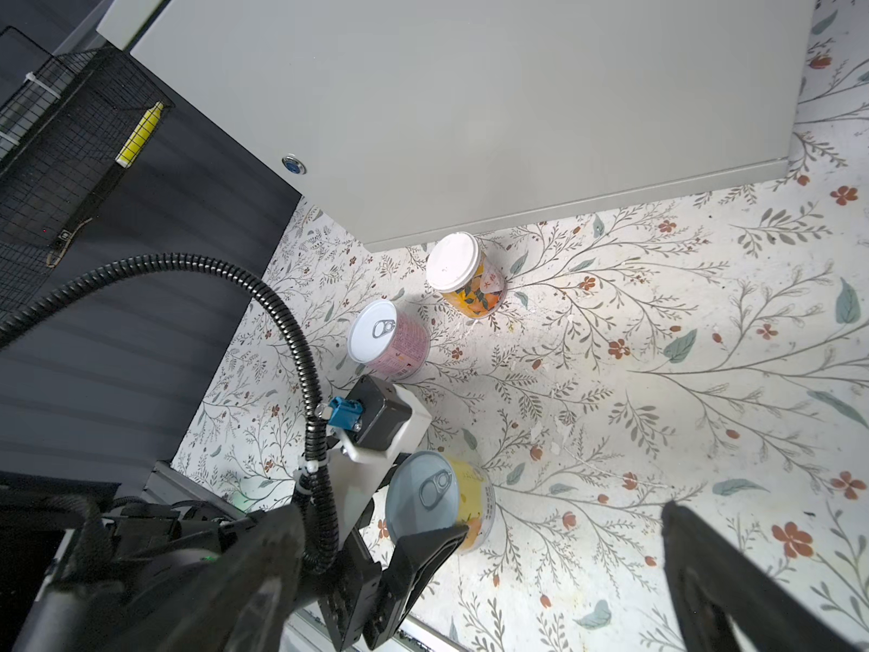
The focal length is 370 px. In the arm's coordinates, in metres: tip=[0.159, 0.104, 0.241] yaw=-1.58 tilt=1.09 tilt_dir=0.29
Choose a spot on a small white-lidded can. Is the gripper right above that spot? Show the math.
Small white-lidded can: pixel (468, 281)
Spot straight below the gripper: (635, 542)
Gap right in the image ≈ -0.107 m
Gap up in the image ≈ 0.217 m
Image right, in the arm's axes = (cos(yaw), sin(yaw)) = (cos(-1.58), sin(-1.58)) = (-0.009, -1.000)
Image up, in the arm's axes = (-sin(yaw), cos(yaw)) = (1.000, -0.009)
Move = gap right × image right + gap up × image up = -0.107 × (-0.009, -1.000) + 0.217 × (1.000, -0.009) = (0.218, 0.105) m
Goal = tip + move = (0.159, 0.104) + (0.218, 0.105) = (0.377, 0.209) m
Length of the move = √(0.218² + 0.105²) = 0.242 m
Lined up (within 0.02 m)? 0.242 ≥ 0.02, so no
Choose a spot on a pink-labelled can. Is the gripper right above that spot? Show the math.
Pink-labelled can: pixel (389, 336)
Spot straight below the gripper: (635, 542)
Gap right in the image ≈ -0.211 m
Gap up in the image ≈ 0.187 m
Image right, in the arm's axes = (cos(yaw), sin(yaw)) = (cos(-1.58), sin(-1.58)) = (-0.009, -1.000)
Image up, in the arm's axes = (-sin(yaw), cos(yaw)) = (1.000, -0.009)
Move = gap right × image right + gap up × image up = -0.211 × (-0.009, -1.000) + 0.187 × (1.000, -0.009) = (0.189, 0.209) m
Goal = tip + move = (0.159, 0.104) + (0.189, 0.209) = (0.348, 0.313) m
Length of the move = √(0.189² + 0.209²) = 0.282 m
Lined up (within 0.02 m)? 0.282 ≥ 0.02, so no
